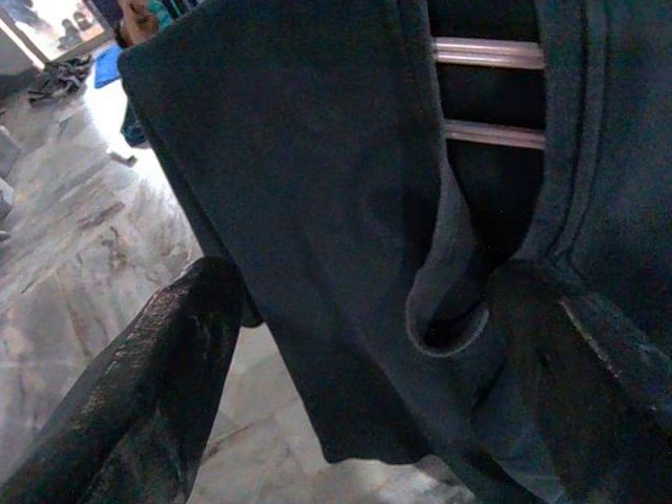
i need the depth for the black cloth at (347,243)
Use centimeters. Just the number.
24.4
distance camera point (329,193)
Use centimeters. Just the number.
22.7
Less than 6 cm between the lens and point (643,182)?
no
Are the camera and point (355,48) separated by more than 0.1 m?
yes
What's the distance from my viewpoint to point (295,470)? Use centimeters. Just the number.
75.1
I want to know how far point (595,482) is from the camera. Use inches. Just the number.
2.5
